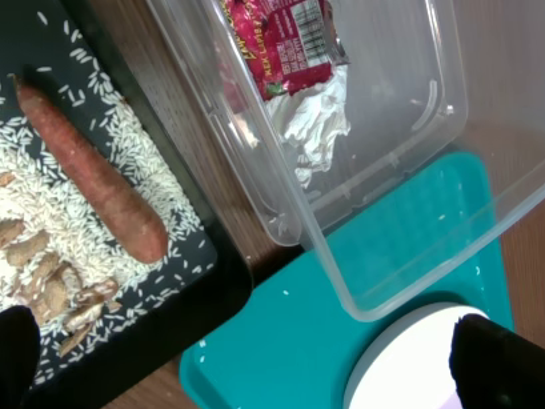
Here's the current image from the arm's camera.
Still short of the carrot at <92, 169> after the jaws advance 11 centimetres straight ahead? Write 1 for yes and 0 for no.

1

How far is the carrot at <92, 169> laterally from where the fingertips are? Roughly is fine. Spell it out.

Left: eight centimetres

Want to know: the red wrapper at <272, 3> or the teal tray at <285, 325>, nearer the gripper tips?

The red wrapper

